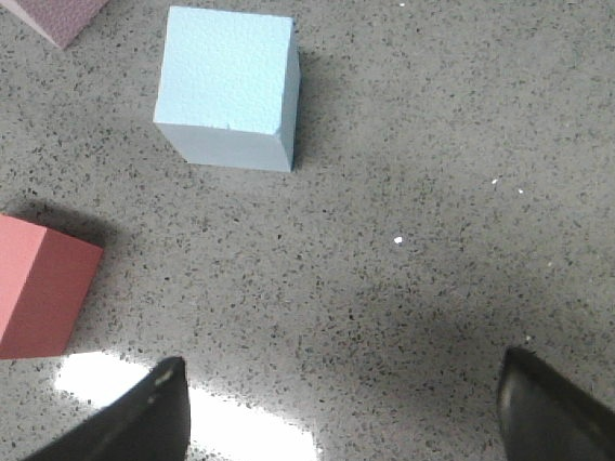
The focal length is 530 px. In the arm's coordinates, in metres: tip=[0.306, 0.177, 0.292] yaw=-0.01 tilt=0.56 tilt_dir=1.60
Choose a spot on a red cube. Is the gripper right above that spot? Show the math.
Red cube: at (47, 265)
Where the gripper would land: (362, 371)
Offset right in the picture ≈ -0.146 m
Offset up in the picture ≈ 0.053 m
Picture right, in the arm's axes = (cos(yaw), sin(yaw)) = (cos(-0.01), sin(-0.01)) = (1.000, -0.010)
Picture up, in the arm's axes = (-sin(yaw), cos(yaw)) = (0.010, 1.000)
Move = offset right * picture right + offset up * picture up = -0.146 * (1.000, -0.010) + 0.053 * (0.010, 1.000) = (-0.145, 0.054) m
Target = tip + move = (0.306, 0.177) + (-0.145, 0.054) = (0.161, 0.231) m
Distance to move = sqrt((-0.145)^2 + 0.054^2) = 0.155 m
Lined up (within 0.02 m)? 0.155 >= 0.02, so no
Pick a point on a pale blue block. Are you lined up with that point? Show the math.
Pale blue block: at (227, 102)
Where the gripper would land: (362, 371)
Offset right in the picture ≈ -0.059 m
Offset up in the picture ≈ 0.124 m
Picture right, in the arm's axes = (cos(yaw), sin(yaw)) = (cos(-0.01), sin(-0.01)) = (1.000, -0.010)
Picture up, in the arm's axes = (-sin(yaw), cos(yaw)) = (0.010, 1.000)
Move = offset right * picture right + offset up * picture up = -0.059 * (1.000, -0.010) + 0.124 * (0.010, 1.000) = (-0.058, 0.125) m
Target = tip + move = (0.306, 0.177) + (-0.058, 0.125) = (0.248, 0.302) m
Distance to move = sqrt((-0.058)^2 + 0.125^2) = 0.138 m
Lined up (within 0.02 m)? 0.138 >= 0.02, so no
